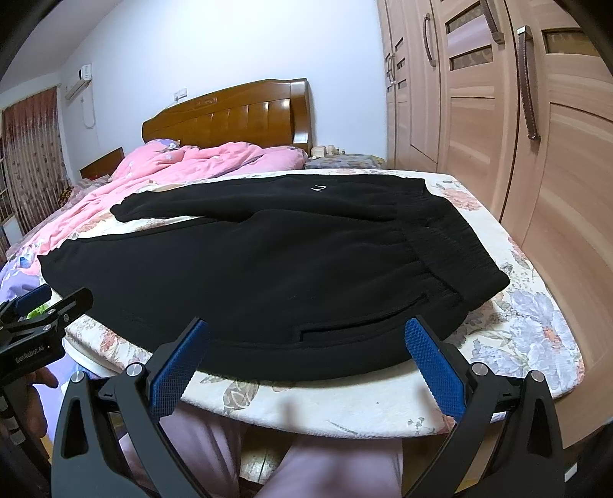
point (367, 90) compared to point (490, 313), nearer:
point (490, 313)
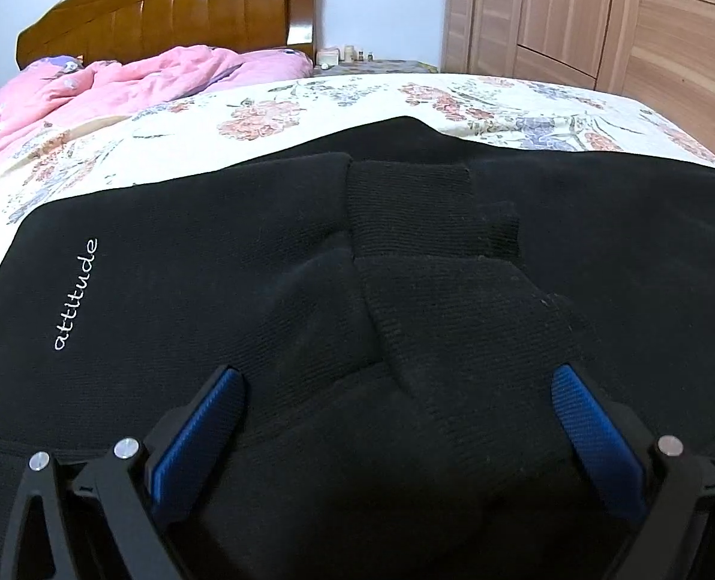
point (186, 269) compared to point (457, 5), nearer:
point (186, 269)
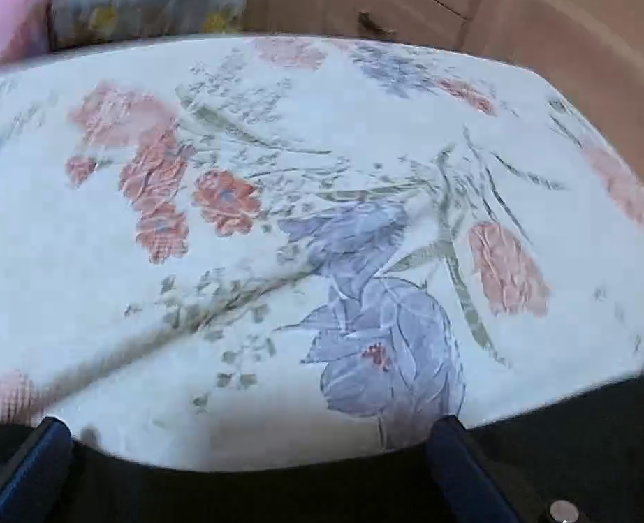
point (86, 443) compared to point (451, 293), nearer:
point (86, 443)
